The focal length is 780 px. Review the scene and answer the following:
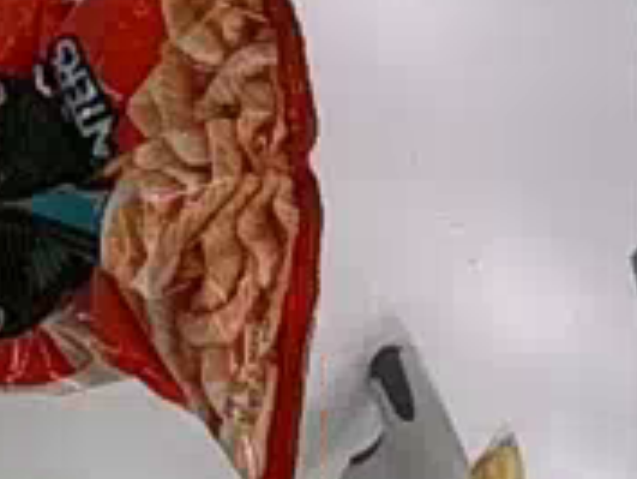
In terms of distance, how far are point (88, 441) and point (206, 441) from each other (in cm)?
7.0

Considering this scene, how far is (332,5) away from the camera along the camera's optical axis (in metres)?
0.355

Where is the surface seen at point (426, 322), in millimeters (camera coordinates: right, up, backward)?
(69, -52, -498)

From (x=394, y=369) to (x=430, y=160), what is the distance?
12.4 cm

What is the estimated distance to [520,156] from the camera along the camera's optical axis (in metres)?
0.497

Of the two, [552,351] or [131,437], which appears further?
[552,351]

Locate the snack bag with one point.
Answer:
[214, 163]

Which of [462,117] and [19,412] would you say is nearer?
[19,412]

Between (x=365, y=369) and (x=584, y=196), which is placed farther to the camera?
(x=584, y=196)

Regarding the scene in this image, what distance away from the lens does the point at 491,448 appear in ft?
2.091

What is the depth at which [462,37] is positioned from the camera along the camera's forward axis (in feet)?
1.374

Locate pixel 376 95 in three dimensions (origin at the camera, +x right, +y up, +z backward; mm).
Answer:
(29, 73, -393)

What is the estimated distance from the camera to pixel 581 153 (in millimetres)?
543

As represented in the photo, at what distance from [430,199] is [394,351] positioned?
0.306 feet

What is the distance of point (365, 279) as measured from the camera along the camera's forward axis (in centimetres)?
44.1

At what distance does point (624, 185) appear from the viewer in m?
0.606

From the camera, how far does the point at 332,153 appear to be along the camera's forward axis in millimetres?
389

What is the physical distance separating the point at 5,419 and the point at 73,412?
30 mm
